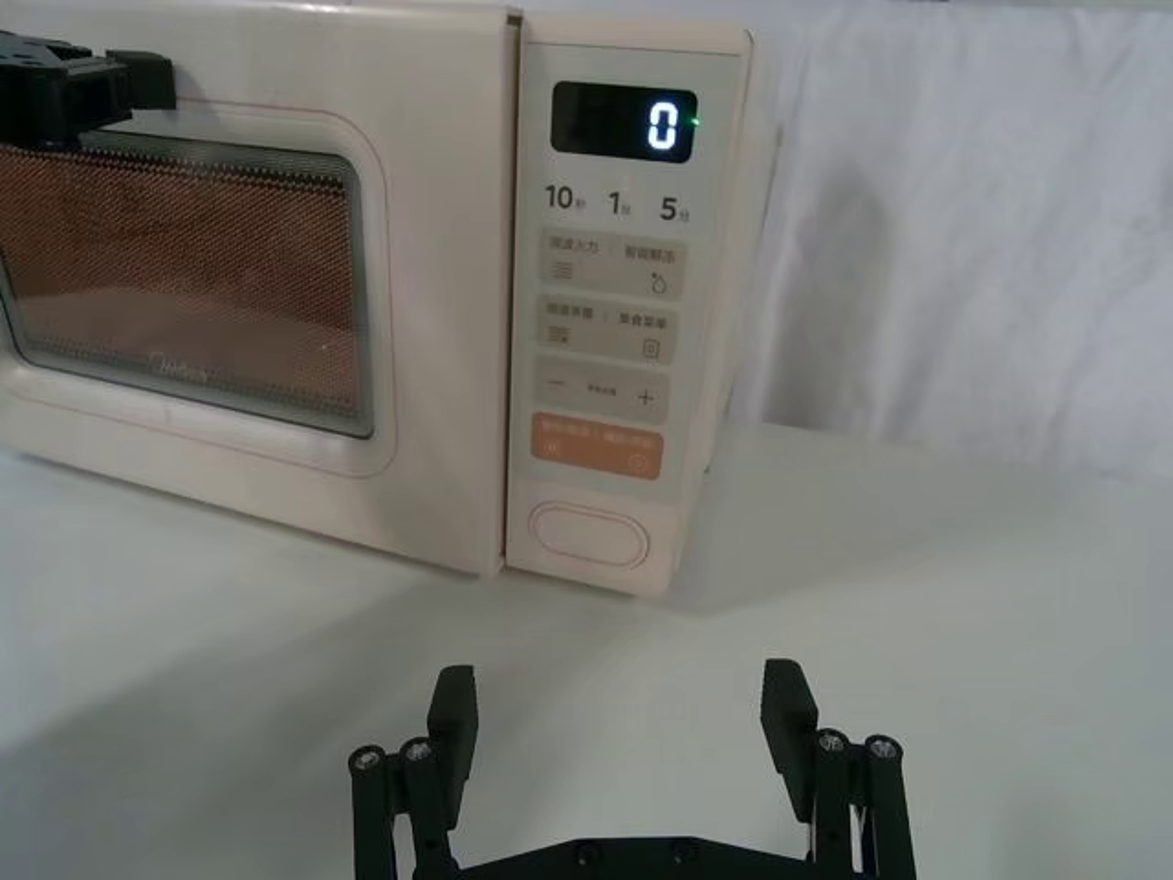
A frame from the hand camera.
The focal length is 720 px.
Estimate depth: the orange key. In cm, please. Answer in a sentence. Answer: The orange key sits about 31.5 cm away.
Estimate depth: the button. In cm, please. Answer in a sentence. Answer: The button sits about 33.7 cm away.
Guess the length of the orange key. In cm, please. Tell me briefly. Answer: 5.8 cm.
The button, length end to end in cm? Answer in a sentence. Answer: My estimate is 5.8 cm.
